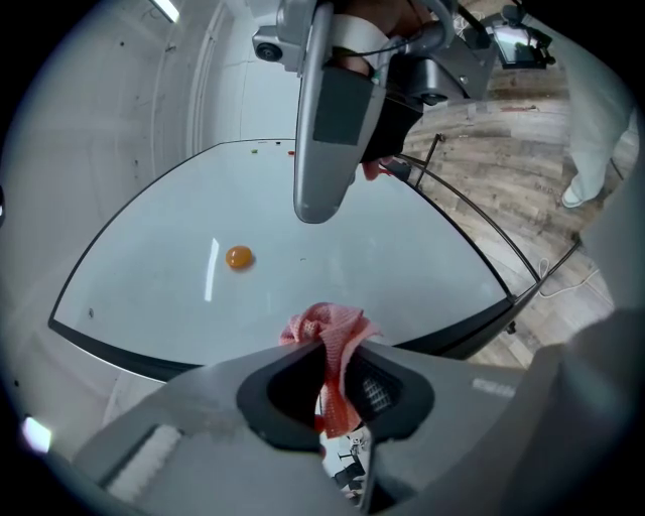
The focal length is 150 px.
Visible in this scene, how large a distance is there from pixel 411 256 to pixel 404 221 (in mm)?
102

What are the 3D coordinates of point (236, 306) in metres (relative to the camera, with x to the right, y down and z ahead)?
(-0.084, 0.042, 0.126)

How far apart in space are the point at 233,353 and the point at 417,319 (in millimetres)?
181

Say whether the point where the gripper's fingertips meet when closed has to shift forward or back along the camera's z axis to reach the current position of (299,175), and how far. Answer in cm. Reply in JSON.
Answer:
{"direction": "back", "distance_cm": 3.8}

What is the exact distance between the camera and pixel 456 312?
5.97 inches

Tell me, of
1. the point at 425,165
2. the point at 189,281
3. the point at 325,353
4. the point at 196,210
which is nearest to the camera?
the point at 325,353

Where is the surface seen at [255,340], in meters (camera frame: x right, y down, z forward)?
(-0.059, 0.065, 0.110)

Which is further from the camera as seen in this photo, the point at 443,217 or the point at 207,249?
the point at 443,217

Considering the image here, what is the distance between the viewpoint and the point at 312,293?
0.148 m

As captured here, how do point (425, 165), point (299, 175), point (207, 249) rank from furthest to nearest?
point (425, 165) → point (207, 249) → point (299, 175)

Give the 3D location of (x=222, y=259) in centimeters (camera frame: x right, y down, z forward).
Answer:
(-12.3, -0.2, 15.8)

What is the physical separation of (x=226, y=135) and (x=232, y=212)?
297.5cm

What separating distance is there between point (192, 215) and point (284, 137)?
2.729 metres

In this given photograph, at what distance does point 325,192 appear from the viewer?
7.9cm

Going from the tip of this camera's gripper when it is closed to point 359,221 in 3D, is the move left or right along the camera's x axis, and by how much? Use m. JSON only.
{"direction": "right", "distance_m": 0.046}

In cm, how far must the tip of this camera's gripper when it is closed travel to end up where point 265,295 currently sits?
7.6

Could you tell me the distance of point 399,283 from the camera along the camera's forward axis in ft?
0.567

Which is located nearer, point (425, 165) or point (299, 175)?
point (299, 175)

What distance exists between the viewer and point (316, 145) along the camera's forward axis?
0.063 metres

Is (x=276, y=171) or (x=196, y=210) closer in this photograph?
(x=196, y=210)

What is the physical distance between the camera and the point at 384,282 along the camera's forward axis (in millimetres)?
170

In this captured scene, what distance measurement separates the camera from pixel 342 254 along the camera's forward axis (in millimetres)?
191

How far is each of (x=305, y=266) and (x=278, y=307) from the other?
2.20 inches

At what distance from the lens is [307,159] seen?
6.7 cm

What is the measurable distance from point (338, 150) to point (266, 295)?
0.429 feet

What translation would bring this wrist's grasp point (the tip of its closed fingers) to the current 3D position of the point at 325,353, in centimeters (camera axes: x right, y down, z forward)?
(-0.9, 0.8, -1.7)

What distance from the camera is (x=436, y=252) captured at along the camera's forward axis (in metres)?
0.229
